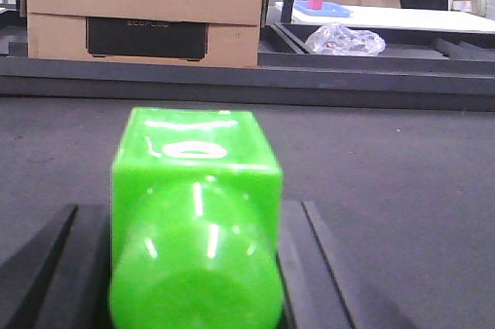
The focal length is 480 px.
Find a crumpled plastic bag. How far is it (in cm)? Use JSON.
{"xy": [348, 38], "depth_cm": 171.9}
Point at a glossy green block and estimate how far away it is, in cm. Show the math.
Location: (194, 177)
Opposite edges: (110, 229), (277, 229)
Size in pixels = 277 − 110 = 167 px
Real size ≈ 3.1 cm
Distance = focal length × real size / size in pixels = 480 × 3.1 / 167 = 8.9 cm
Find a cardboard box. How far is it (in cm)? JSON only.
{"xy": [144, 3], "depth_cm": 92.4}
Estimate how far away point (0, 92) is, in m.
0.94
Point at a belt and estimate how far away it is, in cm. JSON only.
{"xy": [407, 177], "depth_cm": 73.6}
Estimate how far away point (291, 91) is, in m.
0.98
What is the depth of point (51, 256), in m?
0.09
